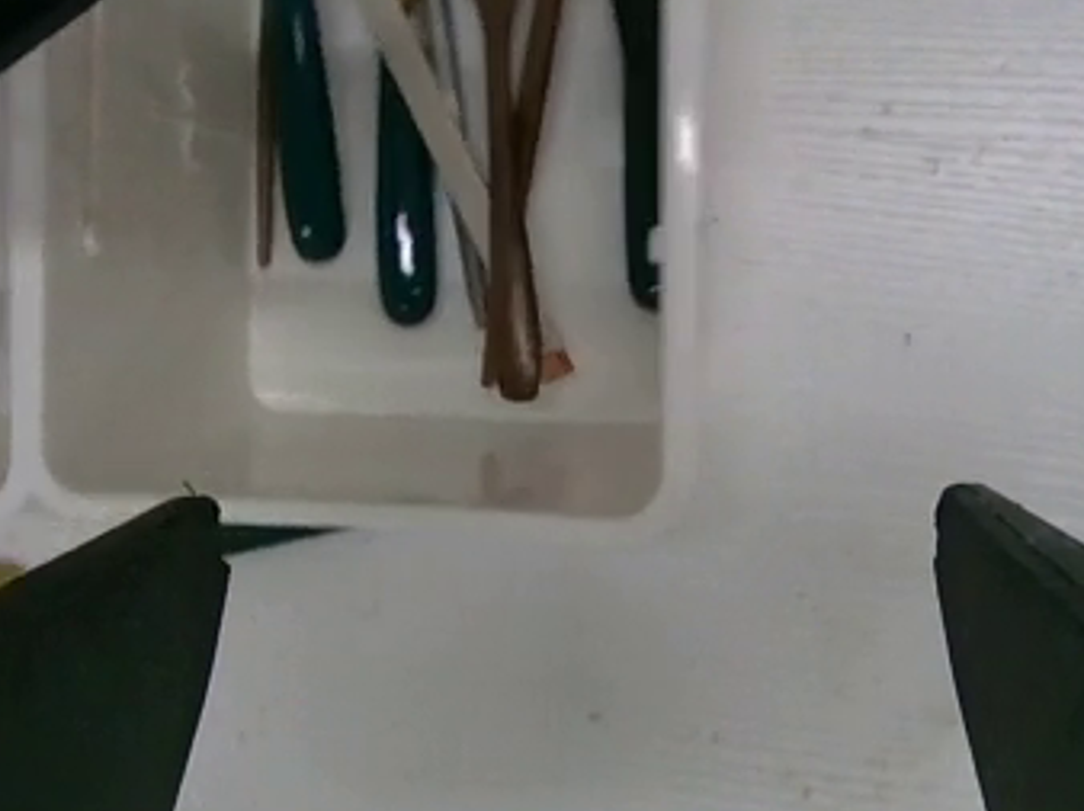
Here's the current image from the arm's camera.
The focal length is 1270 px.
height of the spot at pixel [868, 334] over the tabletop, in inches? 0.0 inches.
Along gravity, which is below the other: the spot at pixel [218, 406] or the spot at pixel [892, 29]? The spot at pixel [892, 29].
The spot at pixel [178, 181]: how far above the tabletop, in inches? 1.7 inches.
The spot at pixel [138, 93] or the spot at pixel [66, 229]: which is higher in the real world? The spot at pixel [66, 229].
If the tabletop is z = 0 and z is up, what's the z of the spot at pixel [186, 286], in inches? 1.5 inches.
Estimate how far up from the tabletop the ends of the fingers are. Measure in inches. 7.3 inches.
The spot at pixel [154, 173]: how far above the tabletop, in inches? 2.1 inches.
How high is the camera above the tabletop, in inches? 13.0 inches.
